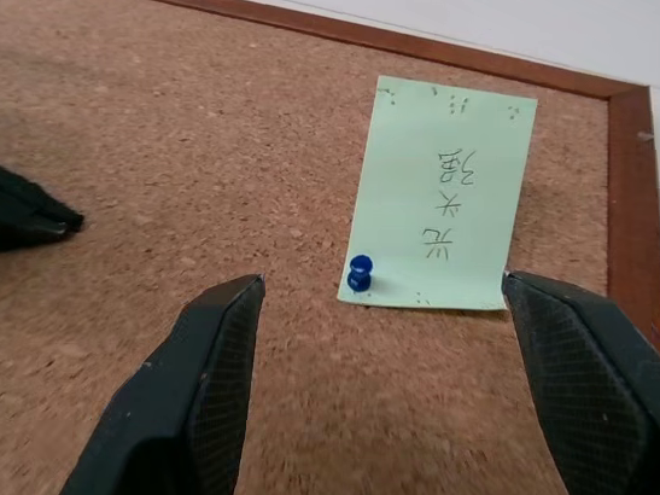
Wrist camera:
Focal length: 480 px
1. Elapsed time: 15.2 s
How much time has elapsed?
The elapsed time is 15.2 seconds.
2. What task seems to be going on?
Handling a pinned note
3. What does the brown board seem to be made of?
The board seems to be made of cork.
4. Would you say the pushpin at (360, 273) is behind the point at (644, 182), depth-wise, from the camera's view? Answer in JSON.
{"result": false}
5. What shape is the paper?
Roughly rectangular
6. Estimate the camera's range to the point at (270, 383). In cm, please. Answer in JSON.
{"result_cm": 12.8}
